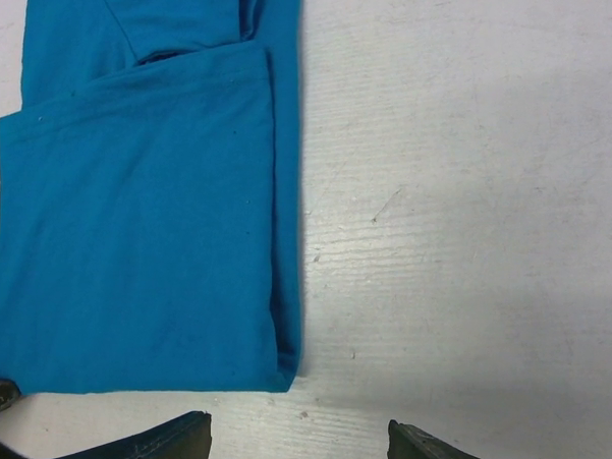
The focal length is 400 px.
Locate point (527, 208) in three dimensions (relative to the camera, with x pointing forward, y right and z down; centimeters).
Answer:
(17.7, 9.8, -0.9)

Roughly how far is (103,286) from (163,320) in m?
0.046

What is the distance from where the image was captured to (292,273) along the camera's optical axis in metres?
0.201

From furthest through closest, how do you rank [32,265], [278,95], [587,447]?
[32,265], [278,95], [587,447]

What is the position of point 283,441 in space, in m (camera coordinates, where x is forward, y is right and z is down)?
(0.202, -0.011, 0.108)

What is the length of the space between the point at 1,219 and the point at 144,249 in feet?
0.372

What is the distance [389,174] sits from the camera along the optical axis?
196 mm

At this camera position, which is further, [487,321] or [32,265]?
[32,265]

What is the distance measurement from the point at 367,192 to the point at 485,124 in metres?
0.062

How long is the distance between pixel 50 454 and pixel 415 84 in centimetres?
30.4

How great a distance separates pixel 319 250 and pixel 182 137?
10.1cm

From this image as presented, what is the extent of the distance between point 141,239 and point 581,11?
0.243 metres

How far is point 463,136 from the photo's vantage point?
0.187 metres

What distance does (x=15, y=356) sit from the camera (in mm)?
244

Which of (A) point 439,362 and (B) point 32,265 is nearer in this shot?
(A) point 439,362

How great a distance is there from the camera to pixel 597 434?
0.163 meters

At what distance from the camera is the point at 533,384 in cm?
17.1

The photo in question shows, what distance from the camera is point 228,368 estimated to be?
20.1 centimetres

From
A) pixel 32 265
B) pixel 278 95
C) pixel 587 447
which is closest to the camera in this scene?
pixel 587 447

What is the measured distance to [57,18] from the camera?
26.6 cm

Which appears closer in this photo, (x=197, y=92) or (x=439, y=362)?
(x=439, y=362)

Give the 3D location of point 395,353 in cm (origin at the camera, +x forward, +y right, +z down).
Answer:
(18.9, 4.2, 5.8)

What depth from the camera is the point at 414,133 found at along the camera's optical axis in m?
0.194
